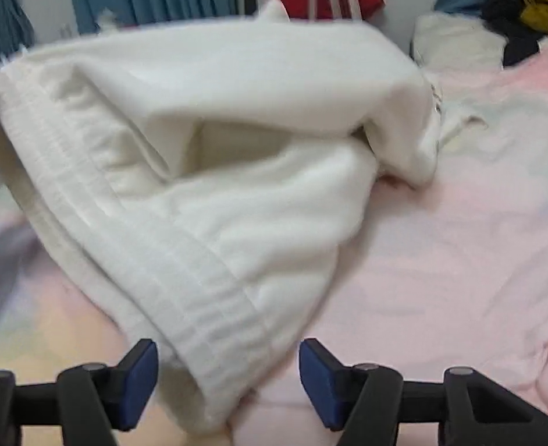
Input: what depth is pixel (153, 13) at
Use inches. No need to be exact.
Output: ~71 in
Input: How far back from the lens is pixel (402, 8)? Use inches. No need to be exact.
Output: ~59 in
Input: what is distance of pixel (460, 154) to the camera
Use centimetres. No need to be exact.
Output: ~40 cm
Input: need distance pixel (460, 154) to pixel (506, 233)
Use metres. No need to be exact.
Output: ~0.13 m
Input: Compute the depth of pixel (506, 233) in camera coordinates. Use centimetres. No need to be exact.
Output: ~29 cm
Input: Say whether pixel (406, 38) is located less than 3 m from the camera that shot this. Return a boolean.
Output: true
